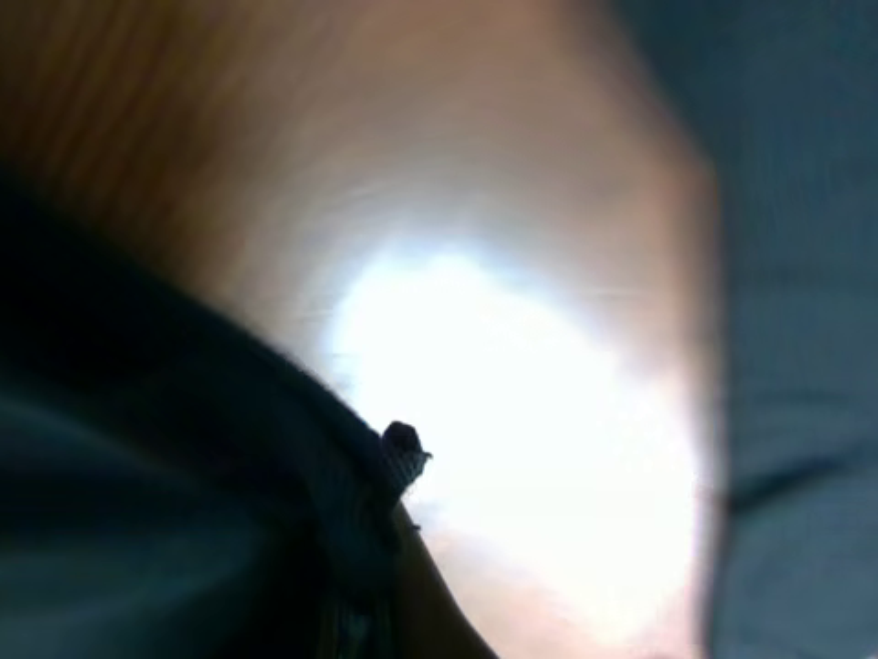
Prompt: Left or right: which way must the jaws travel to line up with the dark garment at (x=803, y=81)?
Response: right

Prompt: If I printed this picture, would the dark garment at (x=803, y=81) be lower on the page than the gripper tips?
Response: no

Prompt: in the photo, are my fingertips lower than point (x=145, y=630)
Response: no

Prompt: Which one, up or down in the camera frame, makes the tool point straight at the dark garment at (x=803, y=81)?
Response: up

